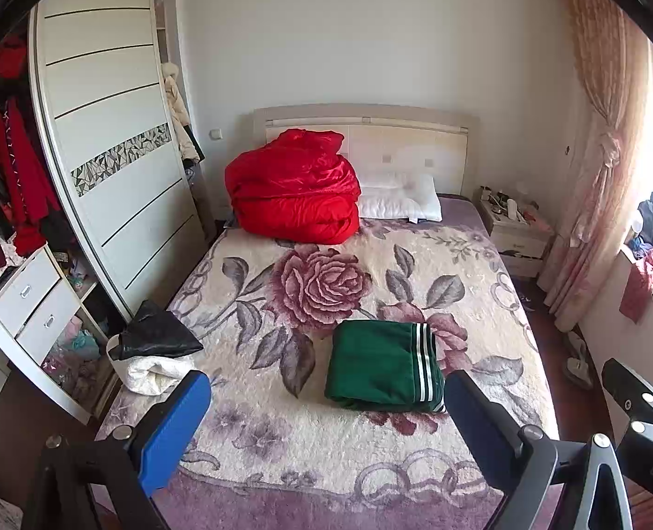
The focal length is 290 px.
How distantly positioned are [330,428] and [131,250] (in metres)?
1.441

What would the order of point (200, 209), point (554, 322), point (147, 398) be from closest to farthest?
point (147, 398) < point (554, 322) < point (200, 209)

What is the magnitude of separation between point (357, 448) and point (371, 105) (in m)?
1.665

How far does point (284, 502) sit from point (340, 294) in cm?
75.2

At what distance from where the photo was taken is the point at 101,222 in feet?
3.638

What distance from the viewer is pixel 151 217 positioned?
1508mm

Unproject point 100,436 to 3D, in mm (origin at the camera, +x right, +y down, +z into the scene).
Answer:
(-731, 526, 566)

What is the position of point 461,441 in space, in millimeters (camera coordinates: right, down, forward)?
(368, 463, 593)

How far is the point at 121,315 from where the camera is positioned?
4.313ft

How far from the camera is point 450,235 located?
132.6 centimetres

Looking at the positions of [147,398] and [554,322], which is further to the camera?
[554,322]

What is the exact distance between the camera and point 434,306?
38.88 inches

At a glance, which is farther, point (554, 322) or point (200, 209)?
point (200, 209)

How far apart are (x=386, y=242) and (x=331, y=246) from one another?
25.6cm

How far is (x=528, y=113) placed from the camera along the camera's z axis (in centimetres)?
127.0

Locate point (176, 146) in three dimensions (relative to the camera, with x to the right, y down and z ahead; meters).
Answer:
(-1.009, -0.829, 1.626)

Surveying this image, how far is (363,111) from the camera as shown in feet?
4.841

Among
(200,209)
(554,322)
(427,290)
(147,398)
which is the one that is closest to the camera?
(147,398)

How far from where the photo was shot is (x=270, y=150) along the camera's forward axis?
1.328m

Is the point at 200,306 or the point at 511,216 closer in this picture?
the point at 200,306

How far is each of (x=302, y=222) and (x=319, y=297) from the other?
36.6 cm

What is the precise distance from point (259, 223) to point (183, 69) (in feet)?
4.427

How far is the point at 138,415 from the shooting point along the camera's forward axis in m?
0.661
